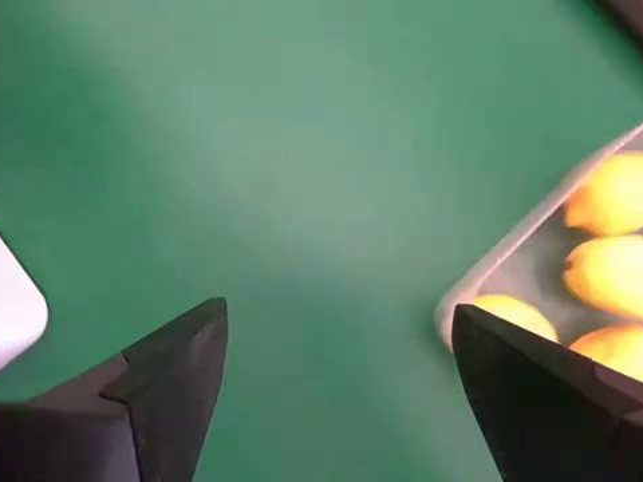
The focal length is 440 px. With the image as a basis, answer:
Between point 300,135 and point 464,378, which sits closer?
point 464,378

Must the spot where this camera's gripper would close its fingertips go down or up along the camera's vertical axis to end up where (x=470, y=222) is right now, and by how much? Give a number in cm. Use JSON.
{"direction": "up", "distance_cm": 3.2}

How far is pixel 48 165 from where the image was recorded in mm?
308

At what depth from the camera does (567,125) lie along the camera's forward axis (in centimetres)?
31.3

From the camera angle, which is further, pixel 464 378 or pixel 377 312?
pixel 377 312

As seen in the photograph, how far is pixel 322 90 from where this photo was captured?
313 mm

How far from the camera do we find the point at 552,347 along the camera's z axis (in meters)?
0.082

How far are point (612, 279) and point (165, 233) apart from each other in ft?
0.942

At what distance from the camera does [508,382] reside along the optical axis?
0.274 feet

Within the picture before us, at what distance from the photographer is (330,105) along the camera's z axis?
312 mm

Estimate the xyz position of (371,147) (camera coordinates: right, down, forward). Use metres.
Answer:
(0.035, -0.066, 0.311)

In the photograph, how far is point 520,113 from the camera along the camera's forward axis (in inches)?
12.34

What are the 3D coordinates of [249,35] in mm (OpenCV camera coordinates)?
(-53, -150, 316)

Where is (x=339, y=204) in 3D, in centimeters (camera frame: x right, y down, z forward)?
(1.2, -2.6, 30.8)

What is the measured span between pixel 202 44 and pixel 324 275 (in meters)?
0.190

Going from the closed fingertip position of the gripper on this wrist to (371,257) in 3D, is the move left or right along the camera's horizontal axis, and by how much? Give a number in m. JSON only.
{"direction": "right", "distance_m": 0.028}

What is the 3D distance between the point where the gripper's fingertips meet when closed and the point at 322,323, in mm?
197

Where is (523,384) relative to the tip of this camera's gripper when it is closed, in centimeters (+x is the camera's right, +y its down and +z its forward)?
(3.0, 0.7, -3.0)

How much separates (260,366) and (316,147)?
158mm

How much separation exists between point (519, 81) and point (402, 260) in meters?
0.154

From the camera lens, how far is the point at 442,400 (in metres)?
0.300

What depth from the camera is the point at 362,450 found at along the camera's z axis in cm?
29.7

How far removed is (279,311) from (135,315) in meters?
0.101

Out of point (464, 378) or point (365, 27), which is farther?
point (365, 27)
